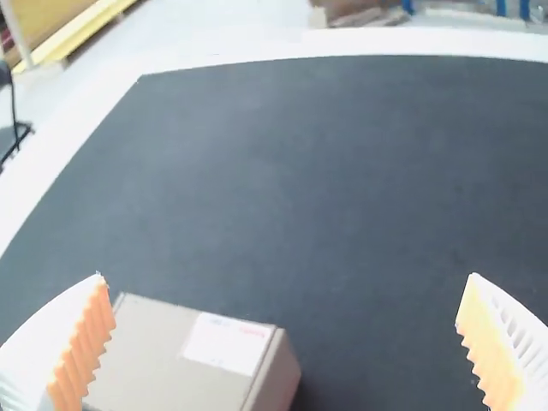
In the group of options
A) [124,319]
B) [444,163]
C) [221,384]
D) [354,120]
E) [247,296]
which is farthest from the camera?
[354,120]

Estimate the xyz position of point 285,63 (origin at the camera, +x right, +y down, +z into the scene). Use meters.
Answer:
(0.011, -0.315, 0.937)

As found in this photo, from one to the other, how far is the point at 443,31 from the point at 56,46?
3907mm

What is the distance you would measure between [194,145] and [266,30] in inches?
20.03

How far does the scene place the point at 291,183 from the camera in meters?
0.65

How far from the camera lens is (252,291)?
20.88 inches

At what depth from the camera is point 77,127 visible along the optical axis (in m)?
0.98

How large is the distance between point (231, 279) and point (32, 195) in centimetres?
52.2

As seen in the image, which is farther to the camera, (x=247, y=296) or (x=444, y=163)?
(x=444, y=163)

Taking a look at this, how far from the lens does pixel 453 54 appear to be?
833 mm

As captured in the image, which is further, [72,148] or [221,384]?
[72,148]

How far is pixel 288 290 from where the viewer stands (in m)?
0.52

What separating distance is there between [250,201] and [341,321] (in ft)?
0.77

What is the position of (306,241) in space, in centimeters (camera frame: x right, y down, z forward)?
(3.2, 3.0, 56.9)

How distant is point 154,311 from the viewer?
419 mm

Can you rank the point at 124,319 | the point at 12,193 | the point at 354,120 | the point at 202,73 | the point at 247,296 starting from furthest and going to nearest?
the point at 202,73
the point at 12,193
the point at 354,120
the point at 247,296
the point at 124,319

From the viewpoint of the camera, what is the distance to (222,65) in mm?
1005

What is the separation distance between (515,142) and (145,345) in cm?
56.2

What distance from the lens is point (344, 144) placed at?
2.264ft

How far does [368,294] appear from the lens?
492 millimetres

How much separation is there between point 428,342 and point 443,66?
22.70 inches

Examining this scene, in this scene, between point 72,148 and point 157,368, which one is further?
point 72,148

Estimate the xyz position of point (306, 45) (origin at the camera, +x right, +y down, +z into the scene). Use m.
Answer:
(0.059, -0.379, 0.992)
